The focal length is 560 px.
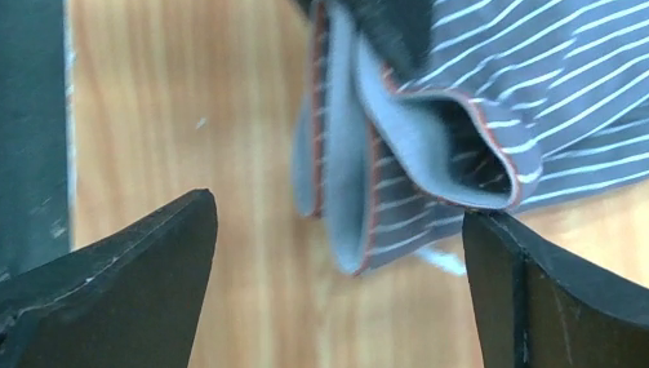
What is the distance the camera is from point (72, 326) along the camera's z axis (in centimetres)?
8.1

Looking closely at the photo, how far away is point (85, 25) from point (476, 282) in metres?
0.138

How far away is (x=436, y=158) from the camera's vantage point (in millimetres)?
138

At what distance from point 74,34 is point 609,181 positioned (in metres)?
0.183

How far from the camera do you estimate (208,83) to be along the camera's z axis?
179 millimetres

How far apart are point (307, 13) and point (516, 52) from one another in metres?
0.078

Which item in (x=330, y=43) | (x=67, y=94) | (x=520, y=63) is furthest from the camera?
(x=67, y=94)

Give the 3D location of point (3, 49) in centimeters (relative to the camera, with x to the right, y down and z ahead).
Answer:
(-10.6, -4.5, 18.6)

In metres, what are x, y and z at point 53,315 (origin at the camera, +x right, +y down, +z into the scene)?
(-0.036, 0.017, 0.077)

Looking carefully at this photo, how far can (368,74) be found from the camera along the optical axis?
132mm

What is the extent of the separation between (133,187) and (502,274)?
0.115 meters

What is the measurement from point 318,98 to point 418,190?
0.037 meters

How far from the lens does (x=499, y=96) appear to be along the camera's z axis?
16.5cm

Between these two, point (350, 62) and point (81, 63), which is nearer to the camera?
point (350, 62)

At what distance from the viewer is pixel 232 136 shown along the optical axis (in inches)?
7.07

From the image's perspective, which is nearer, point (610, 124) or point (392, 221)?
point (392, 221)

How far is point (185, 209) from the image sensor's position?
13.4 cm

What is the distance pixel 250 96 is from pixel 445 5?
0.069 m

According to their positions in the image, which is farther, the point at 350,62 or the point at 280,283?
the point at 280,283

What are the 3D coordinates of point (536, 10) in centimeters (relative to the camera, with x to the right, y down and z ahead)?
(7.0, -5.7, 17.4)

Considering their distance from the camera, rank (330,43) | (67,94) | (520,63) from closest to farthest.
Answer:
1. (330,43)
2. (520,63)
3. (67,94)

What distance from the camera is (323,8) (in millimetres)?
123

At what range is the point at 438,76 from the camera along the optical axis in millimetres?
165
